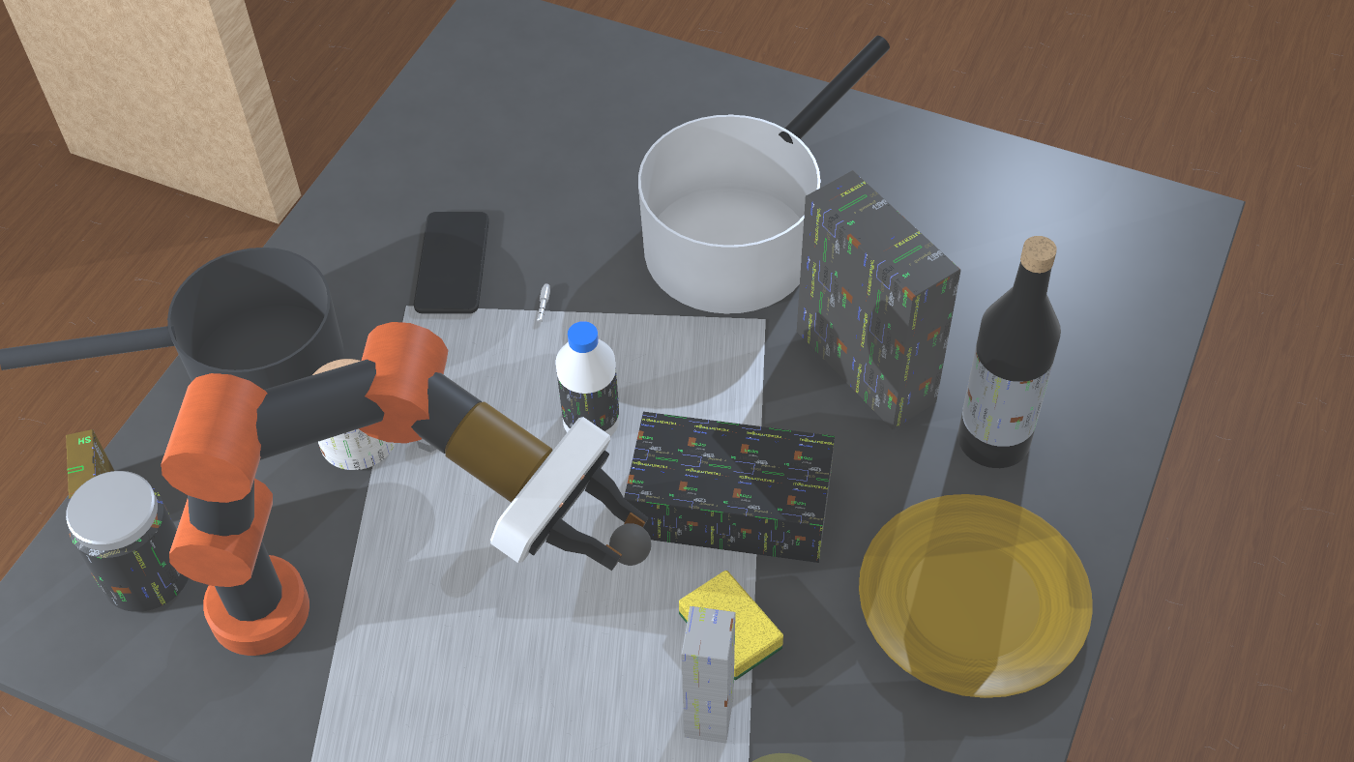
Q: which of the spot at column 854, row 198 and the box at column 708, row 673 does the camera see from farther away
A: Probably the spot at column 854, row 198.
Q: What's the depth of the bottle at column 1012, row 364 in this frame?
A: About 1.56 m.
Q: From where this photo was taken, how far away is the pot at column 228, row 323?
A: It's roughly 1.83 m from the lens.
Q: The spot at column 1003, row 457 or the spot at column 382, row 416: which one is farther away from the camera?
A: The farther one is the spot at column 1003, row 457.
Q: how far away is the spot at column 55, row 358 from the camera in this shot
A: Around 1.67 m.
